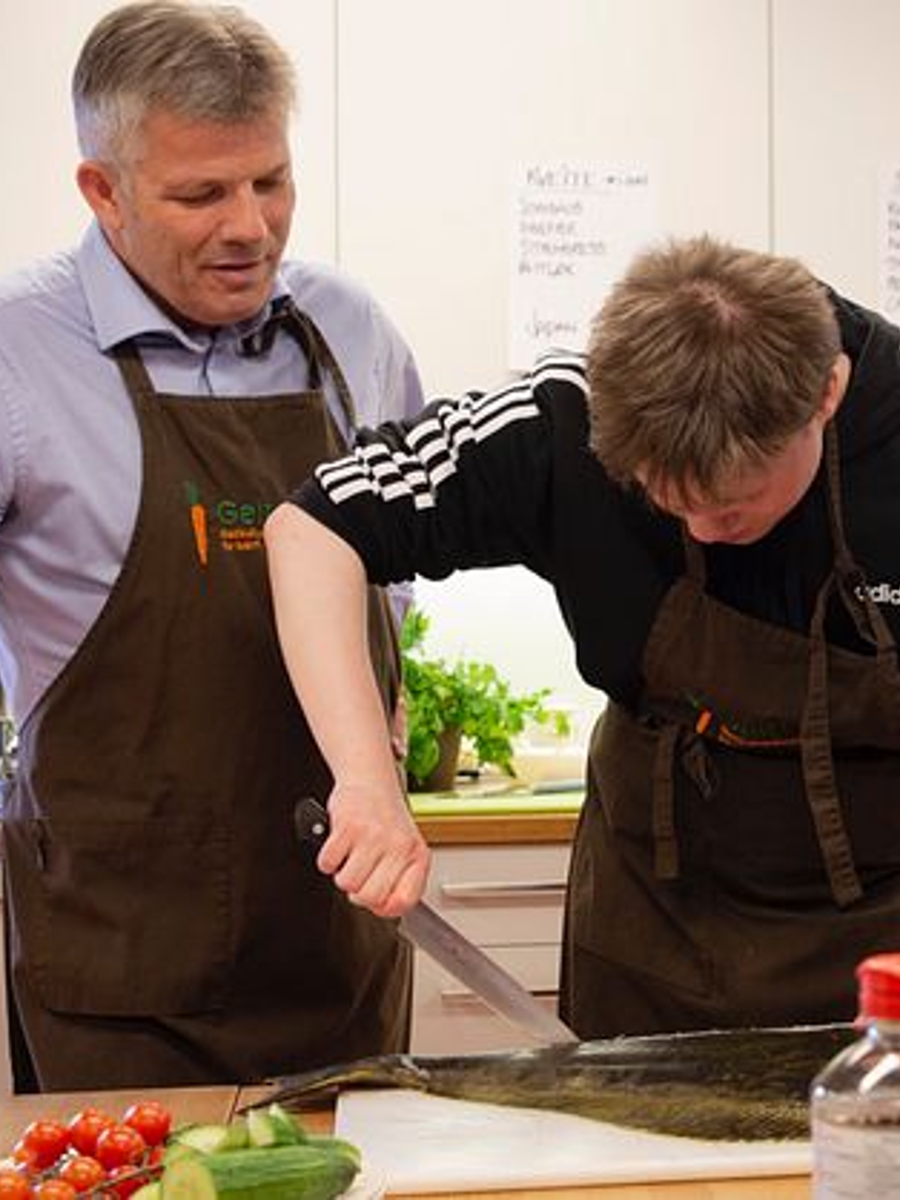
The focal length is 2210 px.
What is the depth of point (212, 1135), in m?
1.298
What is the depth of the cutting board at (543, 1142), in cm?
149.0
